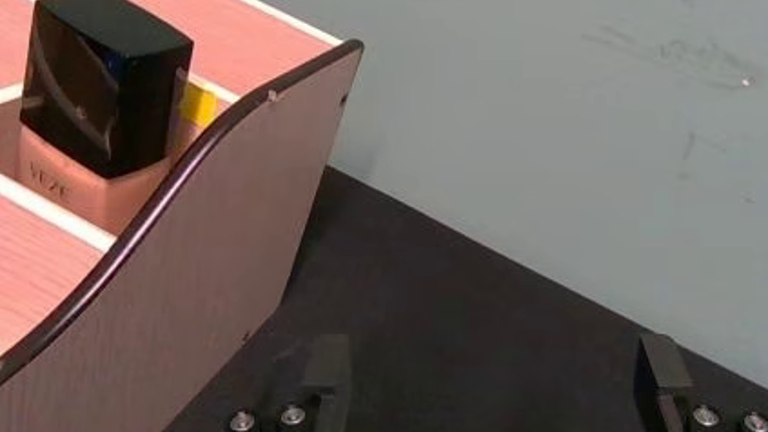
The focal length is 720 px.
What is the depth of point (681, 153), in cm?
39.1
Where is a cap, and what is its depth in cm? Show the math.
Position in the image: (108, 66)
Edges: (28, 64), (176, 102)
Apparent size = sqrt((176 - 28)^2 + (102 - 64)^2) = 153 px
True size: about 4.1 cm
Depth = focal length * true size / apparent size = 720 * 4.1 / 153 = 19.3 cm
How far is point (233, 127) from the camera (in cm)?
19.7
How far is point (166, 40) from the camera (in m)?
0.200
